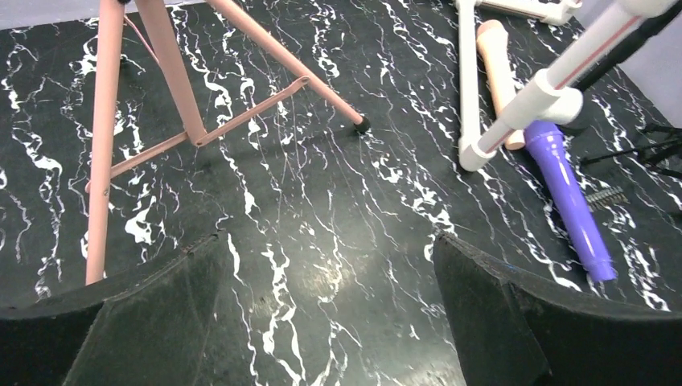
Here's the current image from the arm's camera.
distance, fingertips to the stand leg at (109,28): 20 centimeters
